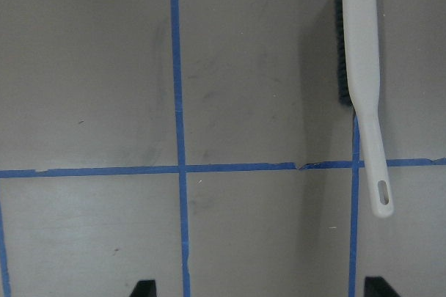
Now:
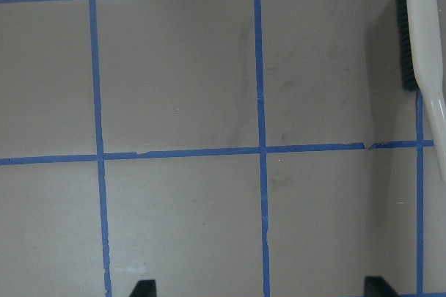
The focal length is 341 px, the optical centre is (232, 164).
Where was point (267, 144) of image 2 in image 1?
[187, 163]
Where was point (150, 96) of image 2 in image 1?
[49, 105]
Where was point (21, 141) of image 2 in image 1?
out of view
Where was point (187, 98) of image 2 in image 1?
[93, 109]
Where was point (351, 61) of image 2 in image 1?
[283, 71]
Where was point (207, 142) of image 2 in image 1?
[118, 160]
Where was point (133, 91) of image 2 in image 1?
[29, 99]
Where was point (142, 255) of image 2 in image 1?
[47, 284]
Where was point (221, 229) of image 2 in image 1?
[136, 255]
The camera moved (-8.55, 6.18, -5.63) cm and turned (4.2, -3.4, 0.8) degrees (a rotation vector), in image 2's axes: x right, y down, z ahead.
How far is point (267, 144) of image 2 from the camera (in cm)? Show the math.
Same point in image 1: (187, 163)
Lens distortion: small
Corrected for the turn = (187, 163) rotated by (-4.2, 3.4, -0.8) degrees = (208, 188)
Disparity in x = 208 − 267 = -59 px
Pixels from centre = 208 − 232 = -24 px
Depth = (focal length × move right − pixels from centre × move ahead) ÷ disparity = (341 × (-8.55) − (-24) × (-5.63)) ÷ (-59) = (-2915.55 − 135.12) ÷ (-59) = -3050.67 ÷ (-59) = 51.7 cm
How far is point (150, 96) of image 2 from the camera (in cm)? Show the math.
Same point in image 1: (49, 105)
Lens distortion: small
Corrected for the turn = (49, 105) rotated by (-4.2, 3.4, -0.8) degrees = (75, 134)
Disparity in x = 75 − 150 = -75 px
Pixels from centre = 75 − 232 = -157 px
Depth = (focal length × move right − pixels from centre × move ahead) ÷ disparity = (341 × (-8.55) − (-157) × (-5.63)) ÷ (-75) = (-2915.55 − 883.91) ÷ (-75) = -3799.46 ÷ (-75) = 50.7 cm
